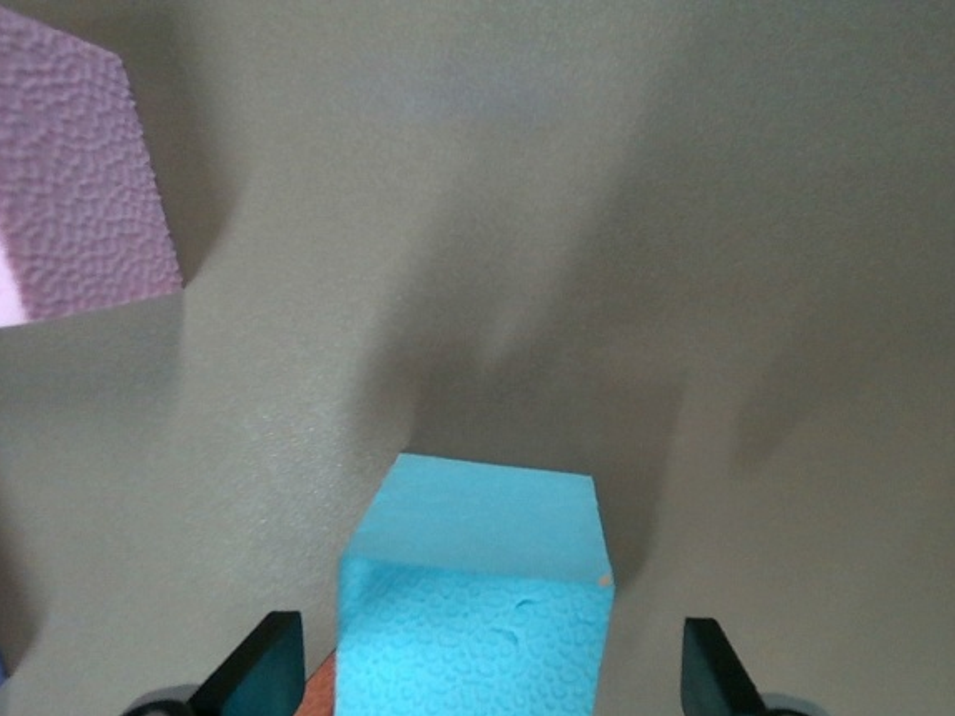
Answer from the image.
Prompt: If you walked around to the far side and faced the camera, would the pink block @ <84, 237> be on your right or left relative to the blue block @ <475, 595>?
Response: right

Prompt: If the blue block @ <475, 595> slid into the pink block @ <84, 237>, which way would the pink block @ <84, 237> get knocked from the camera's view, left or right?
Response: left

